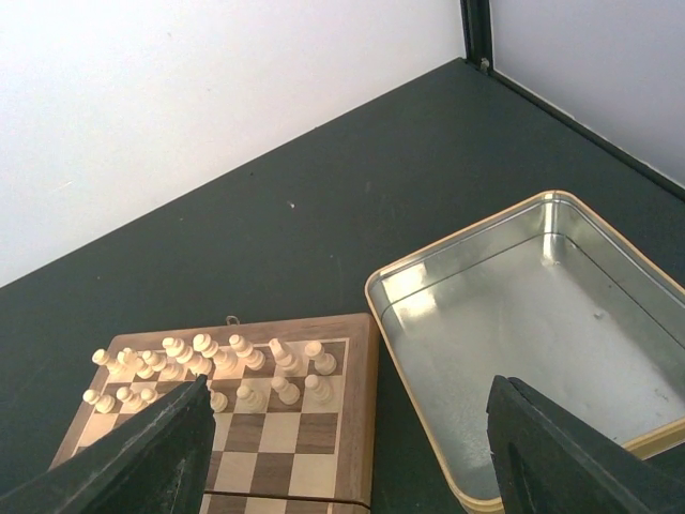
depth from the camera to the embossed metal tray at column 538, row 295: 0.343 m
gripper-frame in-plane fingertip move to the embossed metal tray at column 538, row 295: 0.158 m to the right / 0.105 m down
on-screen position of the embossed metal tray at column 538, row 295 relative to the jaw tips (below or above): above
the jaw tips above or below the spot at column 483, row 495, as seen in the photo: above
